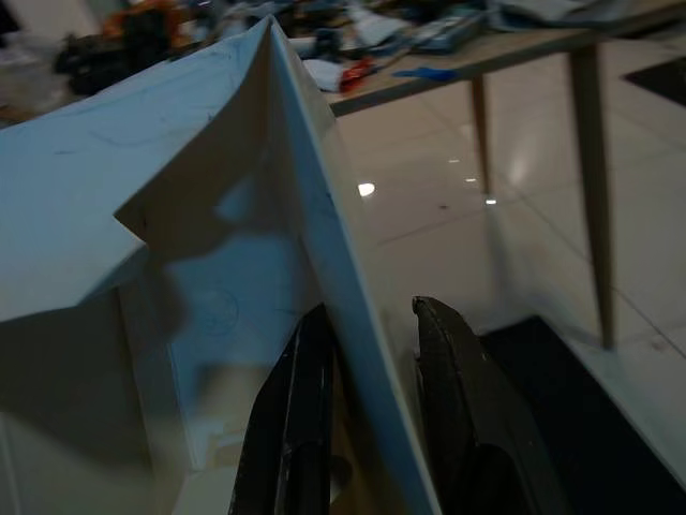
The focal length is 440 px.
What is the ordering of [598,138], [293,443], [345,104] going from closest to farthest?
[293,443]
[345,104]
[598,138]

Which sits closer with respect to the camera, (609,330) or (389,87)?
(389,87)

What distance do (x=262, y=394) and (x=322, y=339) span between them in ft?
0.049

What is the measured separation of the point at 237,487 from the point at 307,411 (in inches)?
0.58

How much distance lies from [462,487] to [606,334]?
37.99 inches

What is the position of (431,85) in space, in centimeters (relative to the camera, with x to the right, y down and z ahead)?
(10.4, -19.6, 52.0)

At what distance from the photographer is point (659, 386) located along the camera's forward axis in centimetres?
83.5

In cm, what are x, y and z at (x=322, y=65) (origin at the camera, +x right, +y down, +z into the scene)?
(-2.9, -24.2, 57.5)

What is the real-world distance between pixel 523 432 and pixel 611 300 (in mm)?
920

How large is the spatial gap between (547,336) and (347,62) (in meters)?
0.711

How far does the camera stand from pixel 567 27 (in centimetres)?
54.1

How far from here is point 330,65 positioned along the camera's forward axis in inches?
22.39

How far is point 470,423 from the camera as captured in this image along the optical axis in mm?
66

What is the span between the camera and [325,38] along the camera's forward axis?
23.95 inches

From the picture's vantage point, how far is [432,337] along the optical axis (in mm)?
85

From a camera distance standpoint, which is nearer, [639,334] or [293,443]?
[293,443]

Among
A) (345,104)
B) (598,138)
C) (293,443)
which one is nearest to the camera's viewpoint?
(293,443)

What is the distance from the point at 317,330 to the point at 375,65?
1.789ft

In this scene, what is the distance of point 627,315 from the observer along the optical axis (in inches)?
36.74

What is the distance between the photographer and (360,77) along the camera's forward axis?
54.8 cm

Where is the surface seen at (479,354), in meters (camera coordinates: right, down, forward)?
(0.026, 0.020, 0.083)

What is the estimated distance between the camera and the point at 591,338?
36.12 inches
